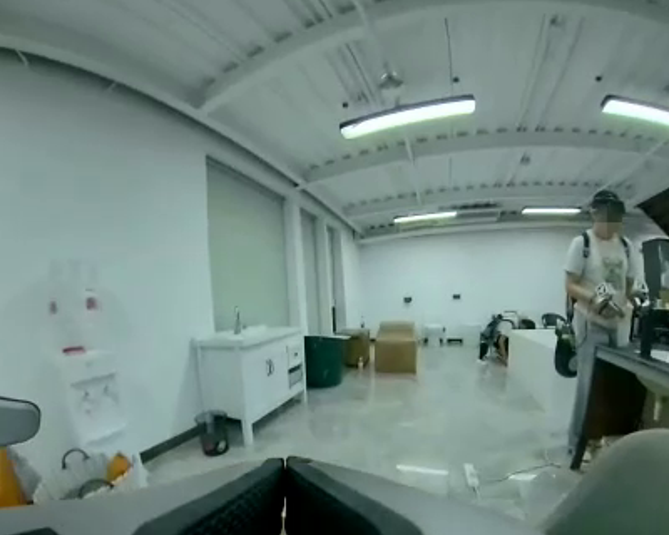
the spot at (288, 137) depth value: 2.840 m
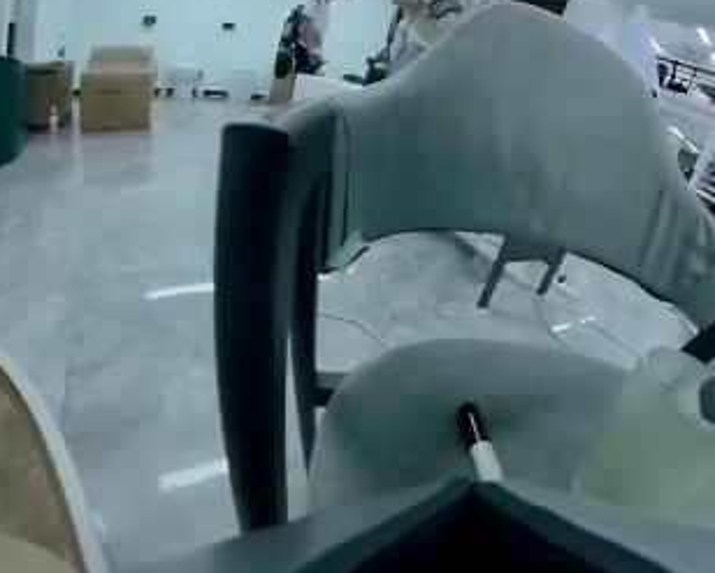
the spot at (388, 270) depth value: 1.371 m
